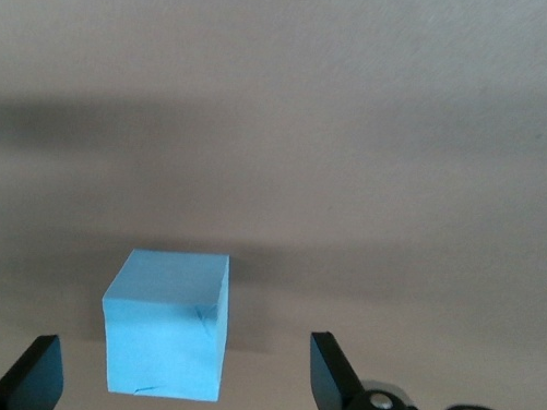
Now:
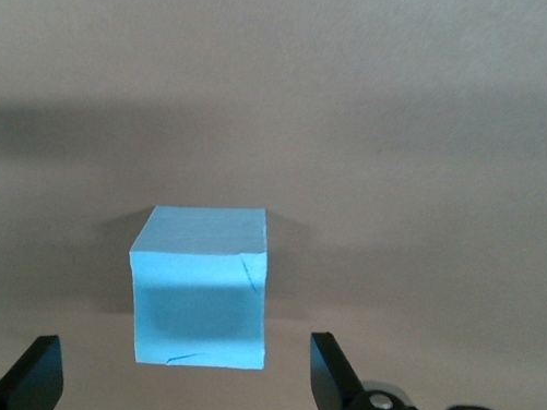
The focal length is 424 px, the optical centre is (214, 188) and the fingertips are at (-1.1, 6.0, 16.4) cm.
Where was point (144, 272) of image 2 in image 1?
[114, 316]
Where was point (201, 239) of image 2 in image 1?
[165, 287]
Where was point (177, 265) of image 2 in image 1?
[142, 311]
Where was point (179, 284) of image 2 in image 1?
[144, 326]
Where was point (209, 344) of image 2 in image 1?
[170, 378]
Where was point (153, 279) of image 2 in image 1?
[122, 322]
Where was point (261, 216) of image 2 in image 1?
[224, 262]
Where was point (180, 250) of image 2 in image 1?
[145, 298]
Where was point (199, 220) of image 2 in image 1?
[168, 266]
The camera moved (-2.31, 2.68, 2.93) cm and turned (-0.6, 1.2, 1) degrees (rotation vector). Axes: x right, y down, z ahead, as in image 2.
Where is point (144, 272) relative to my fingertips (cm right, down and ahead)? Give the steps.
In image 1: (114, 316)
Lens distortion: small
Corrected for the turn = (114, 316) rotated by (0.6, -1.2, -1) degrees = (107, 314)
Disparity in y = 314 - 272 = 42 px
Pixels from centre = 314 - 188 = 126 px
Depth = (focal length · move down - pixels from centre · move ahead) / disparity = (424 · 2.68 - 126 · 2.93) / 42 = (1136.32 - 369.18) / 42 = 767.14 / 42 = 18.3 cm
Right of the camera = (x - centre x) · depth / focal length = (144 - 214) · 18.3 / 424 = -3.0 cm
Down from the camera = (y - centre y) · depth / focal length = (272 - 188) · 18.3 / 424 = 3.6 cm
From the fingertips = (right, down, depth) - fingertips = (-3.0, 3.6, 18.3) - (-1.1, 6.0, 16.4) = (-1.9, -2.4, 1.9) cm
Between the fingers? no
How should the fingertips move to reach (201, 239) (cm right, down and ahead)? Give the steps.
In image 1: (165, 287)
Lens distortion: small
Corrected for the turn = (165, 287) rotated by (0.6, -1.2, -1) degrees = (158, 283)
Disparity in y = 283 - 239 = 44 px
Pixels from centre = 283 - 188 = 95 px
Depth = (focal length · move down - pixels from centre · move ahead) / disparity = (424 · 2.68 - 95 · 2.93) / 44 = (1136.32 - 278.35) / 44 = 857.97 / 44 = 19.5 cm
Right of the camera = (x - centre x) · depth / focal length = (201 - 214) · 19.5 / 424 = -0.6 cm
Down from the camera = (y - centre y) · depth / focal length = (239 - 188) · 19.5 / 424 = 2.3 cm
From the fingertips = (right, down, depth) - fingertips = (-0.6, 2.3, 19.5) - (-1.1, 6.0, 16.4) = (0.5, -3.7, 3.1) cm
Between the fingers? no
